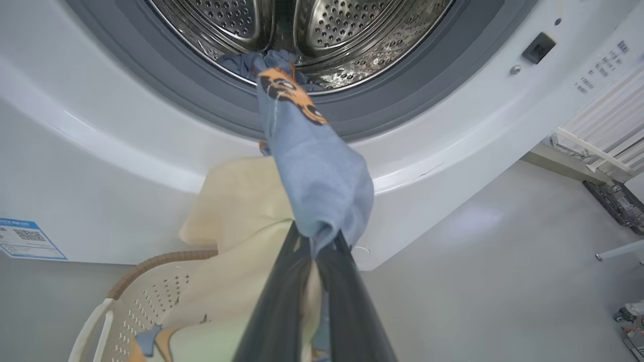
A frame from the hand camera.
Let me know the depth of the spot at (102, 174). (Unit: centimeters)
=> 21.7 centimeters
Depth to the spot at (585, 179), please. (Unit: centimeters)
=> 139.5 centimeters
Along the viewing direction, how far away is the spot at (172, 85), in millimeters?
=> 180 millimeters
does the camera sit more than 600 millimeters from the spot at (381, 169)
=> Nope
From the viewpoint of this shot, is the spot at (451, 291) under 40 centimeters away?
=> Nope
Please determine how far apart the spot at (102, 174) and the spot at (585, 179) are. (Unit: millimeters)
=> 2123 millimeters
